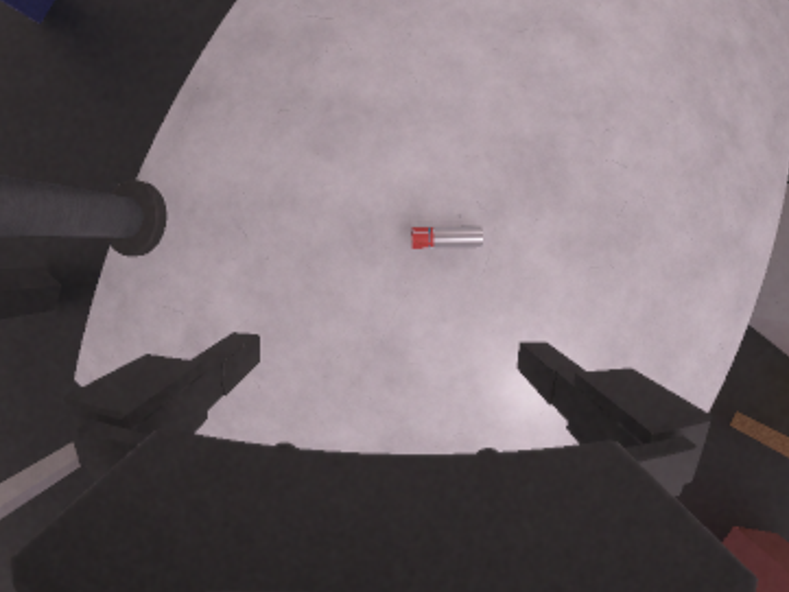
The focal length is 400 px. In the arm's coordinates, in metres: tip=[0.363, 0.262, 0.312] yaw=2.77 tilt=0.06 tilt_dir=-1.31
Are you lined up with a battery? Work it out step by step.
Battery: at (446, 237)
Where the gripper would land: (399, 290)
Offset right in the image: about 0.044 m
Offset up in the image: about 0.055 m
Image right, in the arm's axes = (cos(yaw), sin(yaw)) = (cos(2.77), sin(2.77)) = (-0.932, 0.363)
Image up, in the arm's axes = (-sin(yaw), cos(yaw)) = (-0.363, -0.932)
Move = offset right * image right + offset up * image up = 0.044 * (-0.932, 0.363) + 0.055 * (-0.363, -0.932) = (-0.061, -0.035) m
Goal = tip + move = (0.363, 0.262) + (-0.061, -0.035) = (0.302, 0.227) m
Distance to move = sqrt((-0.061)^2 + (-0.035)^2) = 0.070 m
Lined up (within 0.02 m)? 0.070 >= 0.02, so no
